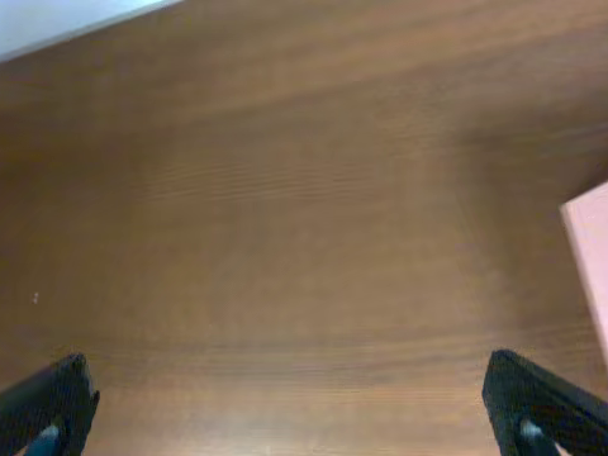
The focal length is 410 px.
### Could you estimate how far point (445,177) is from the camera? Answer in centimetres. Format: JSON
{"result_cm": 35.6}

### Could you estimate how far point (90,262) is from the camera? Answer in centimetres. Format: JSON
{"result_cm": 45.3}

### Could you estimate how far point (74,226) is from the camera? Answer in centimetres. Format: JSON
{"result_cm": 46.7}

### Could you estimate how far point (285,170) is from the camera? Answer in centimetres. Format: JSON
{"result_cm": 40.0}

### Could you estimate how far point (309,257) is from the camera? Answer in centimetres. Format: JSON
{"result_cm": 38.2}

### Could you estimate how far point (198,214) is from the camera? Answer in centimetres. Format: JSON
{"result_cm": 42.1}

